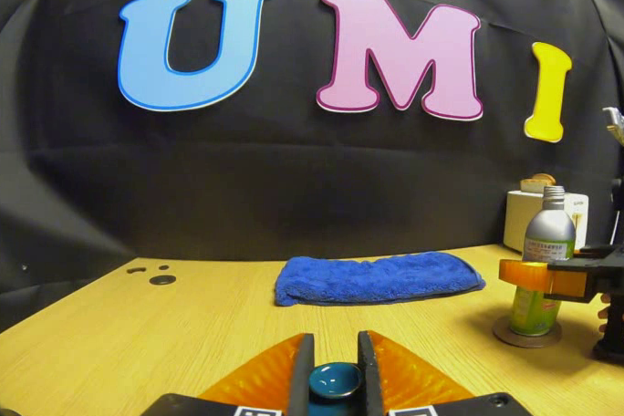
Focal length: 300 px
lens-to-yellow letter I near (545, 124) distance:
63.0 centimetres
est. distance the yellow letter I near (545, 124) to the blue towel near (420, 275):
58.3 centimetres
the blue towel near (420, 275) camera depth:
47.6 centimetres
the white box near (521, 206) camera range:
64.0 centimetres
